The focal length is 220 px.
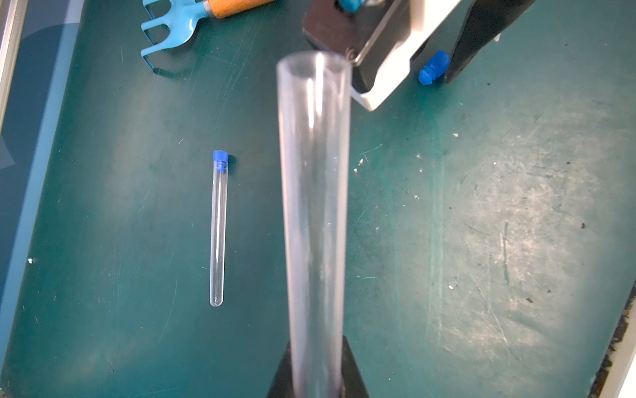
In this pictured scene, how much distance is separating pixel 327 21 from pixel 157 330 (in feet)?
1.13

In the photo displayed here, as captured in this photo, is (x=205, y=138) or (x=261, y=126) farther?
(x=205, y=138)

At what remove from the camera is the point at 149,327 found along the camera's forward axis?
28.0 centimetres

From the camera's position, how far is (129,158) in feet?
0.99

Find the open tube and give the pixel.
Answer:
[315,206]

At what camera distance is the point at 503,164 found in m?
0.17

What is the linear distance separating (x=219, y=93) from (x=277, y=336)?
0.26 meters

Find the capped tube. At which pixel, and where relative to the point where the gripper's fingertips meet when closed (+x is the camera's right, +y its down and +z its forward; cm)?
(217, 234), offset (-10.9, -2.9, 15.7)

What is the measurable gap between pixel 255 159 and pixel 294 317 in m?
0.21

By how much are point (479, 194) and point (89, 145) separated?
496 millimetres

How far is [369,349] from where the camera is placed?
7.75 inches

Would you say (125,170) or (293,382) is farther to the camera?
(125,170)

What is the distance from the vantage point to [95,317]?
0.31m

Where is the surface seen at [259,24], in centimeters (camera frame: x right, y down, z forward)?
(-6.0, -19.5, 24.5)

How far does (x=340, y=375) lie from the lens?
65 mm

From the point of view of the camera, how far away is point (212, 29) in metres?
0.27

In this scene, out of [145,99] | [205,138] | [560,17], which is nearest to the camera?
[560,17]

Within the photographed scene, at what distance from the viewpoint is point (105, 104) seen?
0.32 meters

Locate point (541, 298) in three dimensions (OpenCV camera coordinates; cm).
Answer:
(16.5, 5.7, 16.1)
